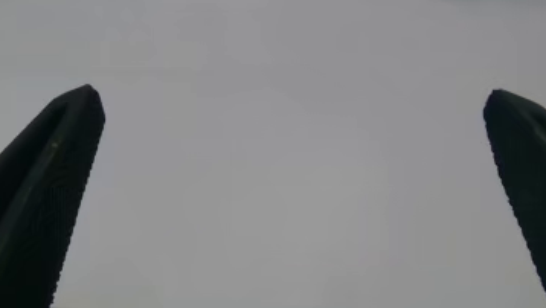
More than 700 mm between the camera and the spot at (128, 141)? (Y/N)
N
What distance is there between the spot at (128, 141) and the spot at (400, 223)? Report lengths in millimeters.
164 mm
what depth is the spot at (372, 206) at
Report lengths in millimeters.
283 mm
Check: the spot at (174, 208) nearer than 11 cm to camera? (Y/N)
N
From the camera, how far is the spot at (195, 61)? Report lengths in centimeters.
35.5 cm
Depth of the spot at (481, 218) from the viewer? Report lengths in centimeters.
28.6 cm
